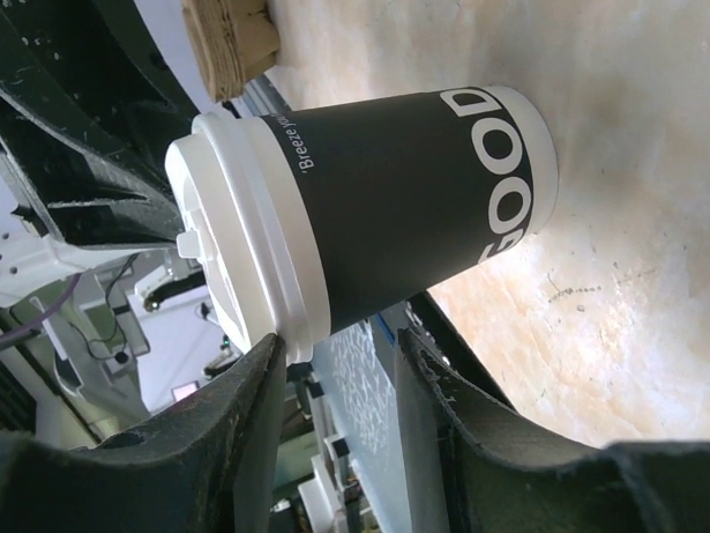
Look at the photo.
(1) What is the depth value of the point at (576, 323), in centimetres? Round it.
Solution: It's roughly 19 centimetres from the lens.
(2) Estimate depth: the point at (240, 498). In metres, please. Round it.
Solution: It's 0.08 metres away.
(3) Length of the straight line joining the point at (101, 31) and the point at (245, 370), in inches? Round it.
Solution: Roughly 7 inches.
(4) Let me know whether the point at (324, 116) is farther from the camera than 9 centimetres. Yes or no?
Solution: yes
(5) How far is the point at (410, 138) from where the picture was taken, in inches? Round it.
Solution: About 6 inches.
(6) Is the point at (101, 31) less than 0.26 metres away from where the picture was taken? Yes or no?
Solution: yes
